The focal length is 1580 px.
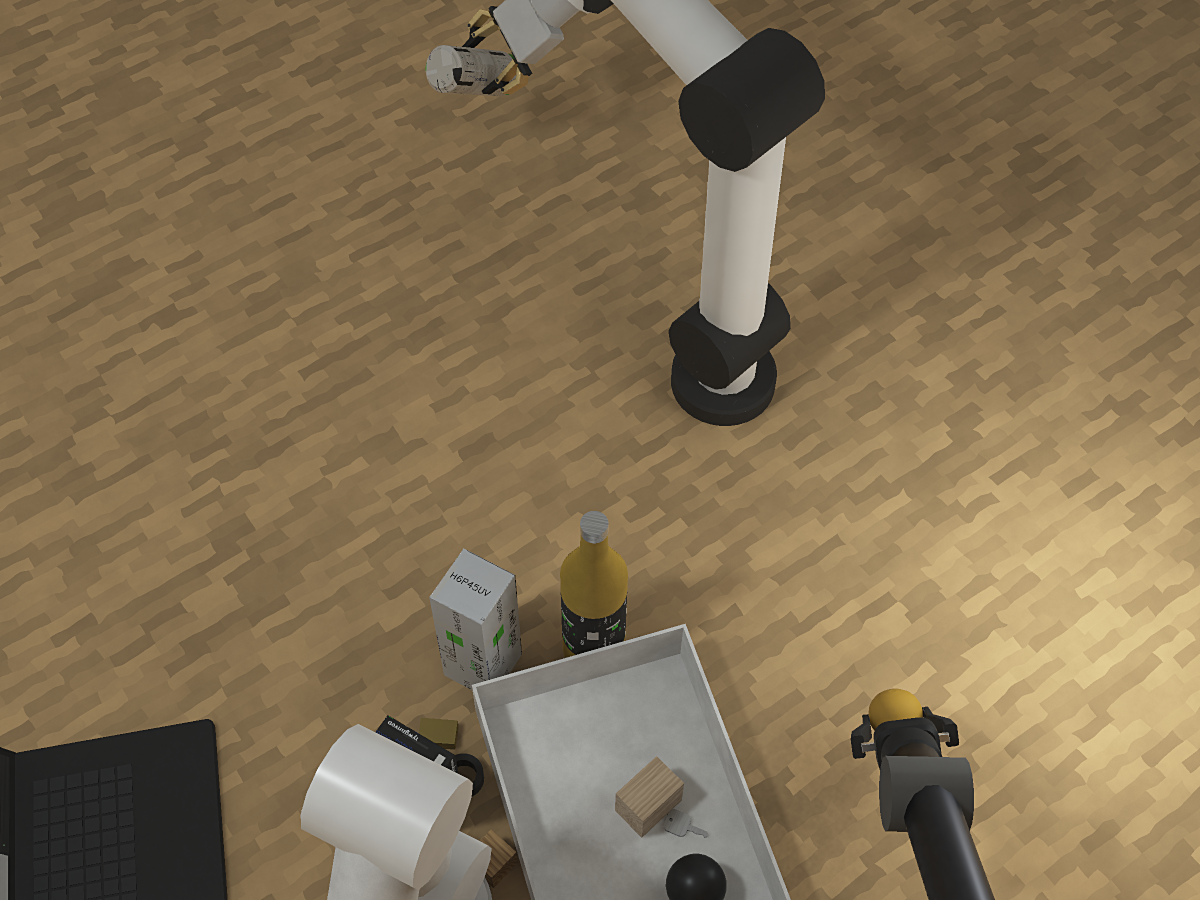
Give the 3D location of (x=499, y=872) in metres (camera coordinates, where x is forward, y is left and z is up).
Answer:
(1.739, 0.111, -0.466)

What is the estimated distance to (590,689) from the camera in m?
1.885

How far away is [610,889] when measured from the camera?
1.757 m

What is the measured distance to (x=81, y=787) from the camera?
5.930 ft

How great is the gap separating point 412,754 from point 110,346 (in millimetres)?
993

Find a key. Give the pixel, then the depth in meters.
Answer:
(681, 824), 1.794 meters

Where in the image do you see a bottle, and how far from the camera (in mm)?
(593, 590), 1731 mm

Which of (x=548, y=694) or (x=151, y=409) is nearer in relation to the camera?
(x=548, y=694)

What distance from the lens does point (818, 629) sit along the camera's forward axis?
1933 mm

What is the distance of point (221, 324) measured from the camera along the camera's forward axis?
217.6cm

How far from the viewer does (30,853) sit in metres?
1.766

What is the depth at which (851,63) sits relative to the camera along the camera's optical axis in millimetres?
2452

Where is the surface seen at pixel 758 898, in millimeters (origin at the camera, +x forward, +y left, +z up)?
(1753, -176, -499)

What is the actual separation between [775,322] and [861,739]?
1.829ft

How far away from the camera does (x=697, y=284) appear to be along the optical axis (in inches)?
87.30

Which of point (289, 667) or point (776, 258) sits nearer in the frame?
point (289, 667)

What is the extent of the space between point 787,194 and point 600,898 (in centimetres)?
107.0

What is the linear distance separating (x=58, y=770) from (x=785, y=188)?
4.174 ft
